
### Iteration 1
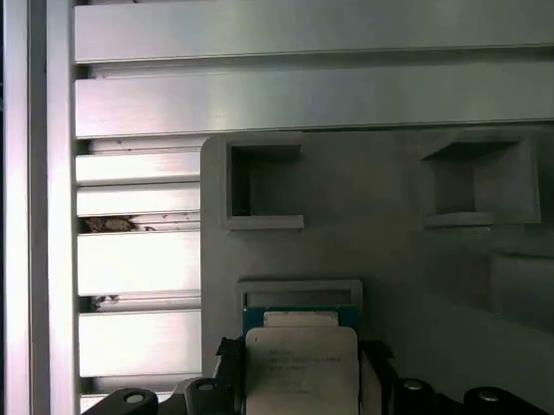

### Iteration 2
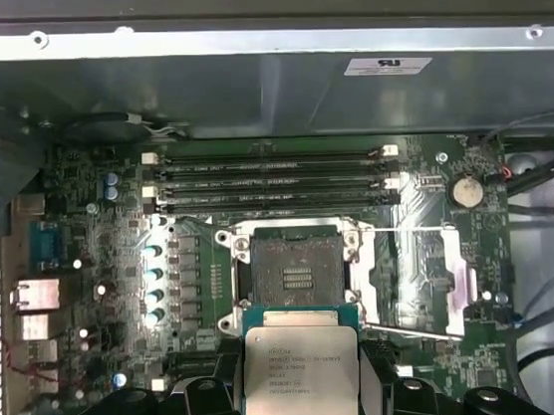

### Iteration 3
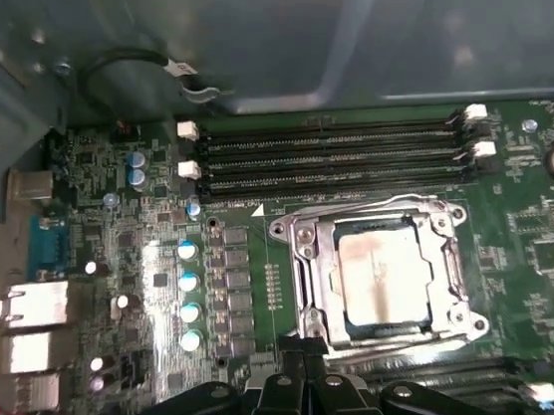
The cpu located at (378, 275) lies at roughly 190 millimetres from the camera.
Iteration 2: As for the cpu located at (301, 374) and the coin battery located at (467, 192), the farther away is the coin battery.
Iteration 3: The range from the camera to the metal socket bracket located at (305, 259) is 193 millimetres.
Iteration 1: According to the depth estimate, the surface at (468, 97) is 202 millimetres from the camera.
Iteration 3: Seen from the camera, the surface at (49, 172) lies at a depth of 175 millimetres.
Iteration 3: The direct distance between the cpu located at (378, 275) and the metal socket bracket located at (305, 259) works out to 36 millimetres.
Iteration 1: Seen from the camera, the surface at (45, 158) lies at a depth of 202 millimetres.
